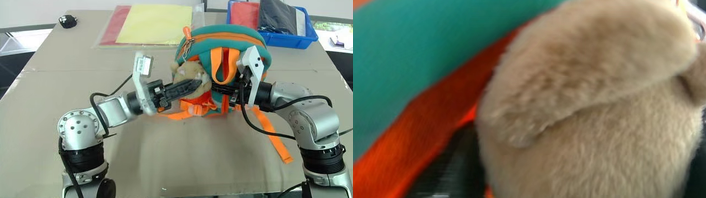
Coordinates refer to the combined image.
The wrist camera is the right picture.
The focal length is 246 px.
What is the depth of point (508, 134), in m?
0.061
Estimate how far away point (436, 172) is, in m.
0.066
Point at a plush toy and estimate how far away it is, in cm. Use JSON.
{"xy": [601, 131], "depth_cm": 5.9}
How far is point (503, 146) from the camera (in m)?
0.064
